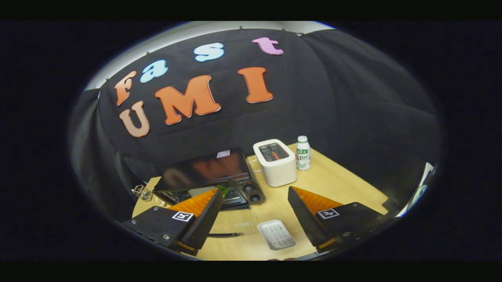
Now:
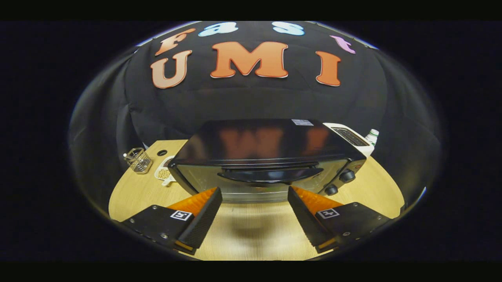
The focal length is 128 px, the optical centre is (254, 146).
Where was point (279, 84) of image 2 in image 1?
[218, 117]
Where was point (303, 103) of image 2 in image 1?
[244, 126]
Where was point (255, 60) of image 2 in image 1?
[190, 101]
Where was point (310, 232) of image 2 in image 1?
on the gripper
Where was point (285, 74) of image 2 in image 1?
[218, 107]
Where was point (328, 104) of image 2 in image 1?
[268, 119]
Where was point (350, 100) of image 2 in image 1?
[290, 106]
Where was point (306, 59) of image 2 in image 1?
[231, 84]
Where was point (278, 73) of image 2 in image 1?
[212, 108]
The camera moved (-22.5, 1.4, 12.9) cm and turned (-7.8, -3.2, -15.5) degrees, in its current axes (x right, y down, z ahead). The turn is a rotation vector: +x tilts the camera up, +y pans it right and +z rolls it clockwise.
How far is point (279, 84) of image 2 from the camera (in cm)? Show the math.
Match in image 1: (218, 117)
Lens distortion: too large to triangulate
Depth: about 55.9 cm
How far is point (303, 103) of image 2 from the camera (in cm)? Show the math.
Match in image 1: (244, 126)
Lens distortion: too large to triangulate
Depth: about 61.3 cm
